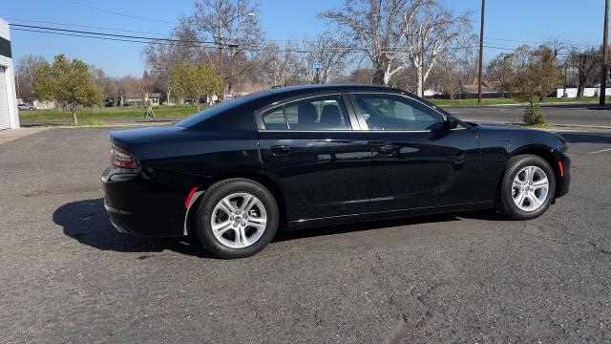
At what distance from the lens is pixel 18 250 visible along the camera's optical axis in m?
4.72

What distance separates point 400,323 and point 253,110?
2354mm

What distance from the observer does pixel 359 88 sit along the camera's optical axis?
495 cm

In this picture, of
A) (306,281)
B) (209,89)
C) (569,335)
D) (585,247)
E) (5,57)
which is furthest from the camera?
(209,89)

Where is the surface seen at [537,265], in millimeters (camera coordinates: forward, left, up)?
(4078, -1917, -768)

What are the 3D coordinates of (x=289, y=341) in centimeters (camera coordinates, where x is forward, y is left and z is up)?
(295, 9, -101)

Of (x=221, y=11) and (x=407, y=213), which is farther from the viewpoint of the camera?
(x=221, y=11)

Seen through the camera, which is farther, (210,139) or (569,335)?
(210,139)

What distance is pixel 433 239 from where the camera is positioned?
481 cm

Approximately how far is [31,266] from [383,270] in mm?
3016

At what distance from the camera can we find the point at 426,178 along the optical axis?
4.88m

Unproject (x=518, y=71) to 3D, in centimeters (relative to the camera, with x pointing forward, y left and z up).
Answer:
(2328, -1004, 474)

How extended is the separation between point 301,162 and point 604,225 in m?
3.32

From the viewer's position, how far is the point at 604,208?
5.94 metres

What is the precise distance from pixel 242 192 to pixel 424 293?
176cm

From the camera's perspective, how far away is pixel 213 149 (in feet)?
14.1

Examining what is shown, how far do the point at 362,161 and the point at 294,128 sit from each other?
2.31ft

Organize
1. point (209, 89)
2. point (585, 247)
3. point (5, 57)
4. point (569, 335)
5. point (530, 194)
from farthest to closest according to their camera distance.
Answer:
point (209, 89) → point (5, 57) → point (530, 194) → point (585, 247) → point (569, 335)

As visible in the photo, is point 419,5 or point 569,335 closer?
point 569,335

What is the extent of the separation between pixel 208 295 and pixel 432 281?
1.69 metres

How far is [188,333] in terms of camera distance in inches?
120

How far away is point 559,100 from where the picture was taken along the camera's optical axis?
72.4 metres

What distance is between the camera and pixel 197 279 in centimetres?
391
